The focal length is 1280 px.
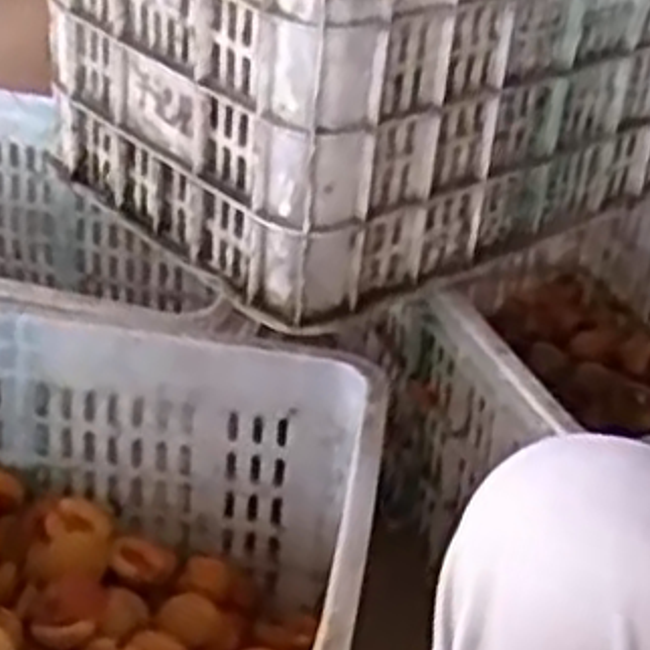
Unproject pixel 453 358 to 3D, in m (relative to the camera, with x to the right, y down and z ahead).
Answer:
(0.101, 0.026, 1.015)

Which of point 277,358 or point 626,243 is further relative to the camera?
point 626,243

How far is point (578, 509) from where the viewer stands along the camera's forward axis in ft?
1.539

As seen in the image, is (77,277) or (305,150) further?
(77,277)

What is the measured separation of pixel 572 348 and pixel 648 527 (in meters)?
0.870

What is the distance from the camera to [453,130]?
91.9 centimetres

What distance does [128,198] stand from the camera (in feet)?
3.348

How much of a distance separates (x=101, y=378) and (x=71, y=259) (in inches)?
17.90

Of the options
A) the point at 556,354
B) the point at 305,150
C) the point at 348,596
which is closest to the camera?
the point at 348,596

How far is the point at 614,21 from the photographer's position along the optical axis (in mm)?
1025

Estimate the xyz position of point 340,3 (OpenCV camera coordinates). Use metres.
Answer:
(0.009, -0.199, 0.776)

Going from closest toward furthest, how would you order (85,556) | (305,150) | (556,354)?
(305,150) → (85,556) → (556,354)

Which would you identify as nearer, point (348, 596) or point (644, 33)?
point (348, 596)

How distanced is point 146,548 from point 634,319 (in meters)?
0.635

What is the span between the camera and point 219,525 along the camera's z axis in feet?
3.218

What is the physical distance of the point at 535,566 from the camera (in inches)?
17.93

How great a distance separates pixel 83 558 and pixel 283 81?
0.367m

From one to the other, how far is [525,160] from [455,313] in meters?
0.164

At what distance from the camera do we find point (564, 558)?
0.454 m

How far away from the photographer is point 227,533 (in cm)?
98.3

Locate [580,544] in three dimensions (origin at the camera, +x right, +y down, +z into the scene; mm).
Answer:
(89, 76, 455)

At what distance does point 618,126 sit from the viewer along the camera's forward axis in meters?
1.112

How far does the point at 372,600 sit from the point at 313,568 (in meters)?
0.188
